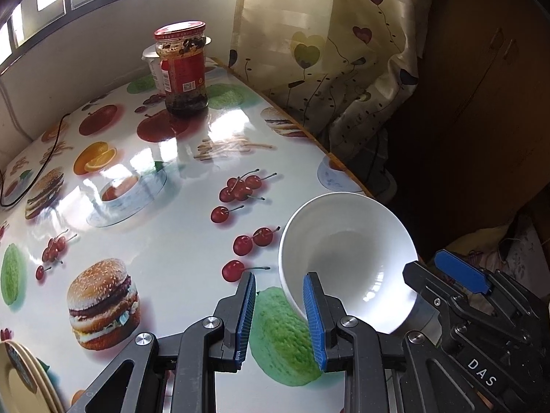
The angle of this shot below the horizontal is 58°.
